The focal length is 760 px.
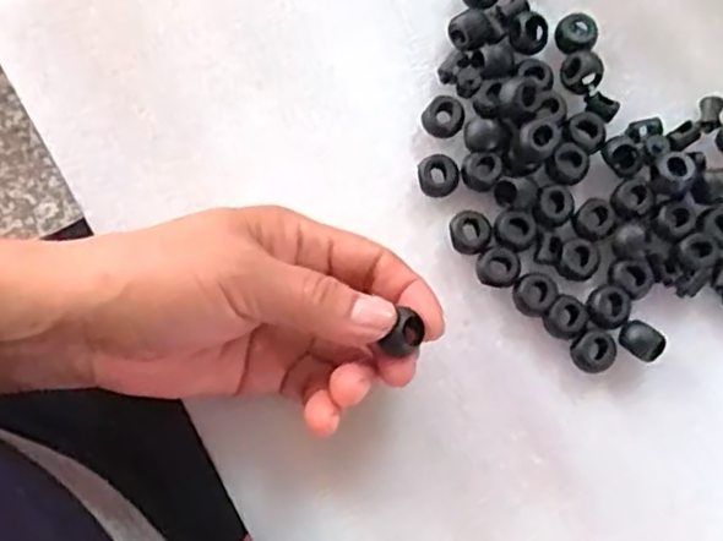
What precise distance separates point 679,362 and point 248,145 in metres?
0.20

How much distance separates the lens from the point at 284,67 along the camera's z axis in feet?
1.09

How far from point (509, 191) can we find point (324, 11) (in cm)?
11.5

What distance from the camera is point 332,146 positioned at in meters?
0.33

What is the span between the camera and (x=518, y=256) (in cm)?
31.5

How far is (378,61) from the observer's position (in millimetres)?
337

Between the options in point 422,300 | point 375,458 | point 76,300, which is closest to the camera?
point 76,300

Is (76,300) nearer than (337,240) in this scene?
Yes

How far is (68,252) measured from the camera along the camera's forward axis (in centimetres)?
26.7

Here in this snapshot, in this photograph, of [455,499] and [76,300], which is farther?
[455,499]

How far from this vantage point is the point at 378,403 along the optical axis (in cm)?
31.2

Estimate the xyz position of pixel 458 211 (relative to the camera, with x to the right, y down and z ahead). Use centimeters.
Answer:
(4.1, -2.5, 32.1)

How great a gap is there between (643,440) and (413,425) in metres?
0.09

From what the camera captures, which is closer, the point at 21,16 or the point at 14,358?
the point at 14,358

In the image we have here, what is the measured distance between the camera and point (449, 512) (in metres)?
0.31

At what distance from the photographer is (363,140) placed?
331 mm

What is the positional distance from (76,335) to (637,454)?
223 millimetres

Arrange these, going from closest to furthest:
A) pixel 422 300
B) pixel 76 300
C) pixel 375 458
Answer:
1. pixel 76 300
2. pixel 422 300
3. pixel 375 458

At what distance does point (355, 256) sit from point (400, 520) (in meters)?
0.11

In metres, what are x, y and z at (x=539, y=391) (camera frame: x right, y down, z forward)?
(0.074, 0.050, 0.315)

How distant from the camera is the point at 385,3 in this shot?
13.43 inches

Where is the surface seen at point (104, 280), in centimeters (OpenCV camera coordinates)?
(-8.6, 0.4, 25.5)

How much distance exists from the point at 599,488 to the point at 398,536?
0.08 m
